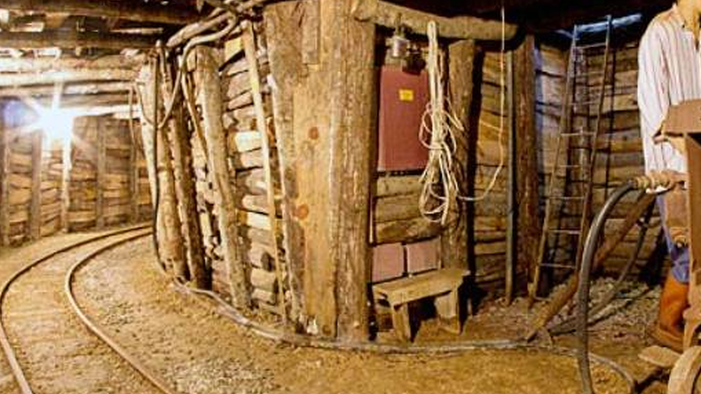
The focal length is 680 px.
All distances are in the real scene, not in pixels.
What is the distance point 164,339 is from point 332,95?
2.85m

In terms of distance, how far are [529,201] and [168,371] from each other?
3.92 meters

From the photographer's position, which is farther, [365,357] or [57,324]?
[57,324]

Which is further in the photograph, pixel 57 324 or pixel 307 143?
pixel 57 324

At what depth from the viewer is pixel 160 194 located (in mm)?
9832

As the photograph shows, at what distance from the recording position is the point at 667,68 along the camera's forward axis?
3.89 metres

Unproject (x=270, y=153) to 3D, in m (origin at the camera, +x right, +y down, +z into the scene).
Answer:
(-0.73, -0.43, 6.61)

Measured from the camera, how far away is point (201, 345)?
642 cm

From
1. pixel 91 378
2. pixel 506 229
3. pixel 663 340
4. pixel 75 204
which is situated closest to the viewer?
pixel 663 340

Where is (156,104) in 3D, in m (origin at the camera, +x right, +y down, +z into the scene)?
(-2.52, -1.25, 9.26)

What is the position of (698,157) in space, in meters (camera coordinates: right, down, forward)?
(1.73, -0.19, 3.19)

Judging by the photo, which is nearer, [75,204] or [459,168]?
[459,168]

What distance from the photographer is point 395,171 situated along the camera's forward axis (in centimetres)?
626

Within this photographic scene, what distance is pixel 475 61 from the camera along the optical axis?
22.0ft

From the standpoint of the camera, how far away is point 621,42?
23.8 ft

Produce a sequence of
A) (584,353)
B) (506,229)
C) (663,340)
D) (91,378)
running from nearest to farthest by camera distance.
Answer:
1. (584,353)
2. (663,340)
3. (91,378)
4. (506,229)

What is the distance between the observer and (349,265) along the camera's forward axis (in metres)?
5.95

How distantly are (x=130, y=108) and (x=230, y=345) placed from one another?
887cm

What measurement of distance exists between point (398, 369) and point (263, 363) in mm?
1145

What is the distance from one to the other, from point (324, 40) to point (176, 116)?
3.45 m

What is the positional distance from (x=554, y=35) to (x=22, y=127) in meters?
10.9

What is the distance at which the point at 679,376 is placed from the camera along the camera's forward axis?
10.6 feet

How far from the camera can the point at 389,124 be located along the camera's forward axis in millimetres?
6088
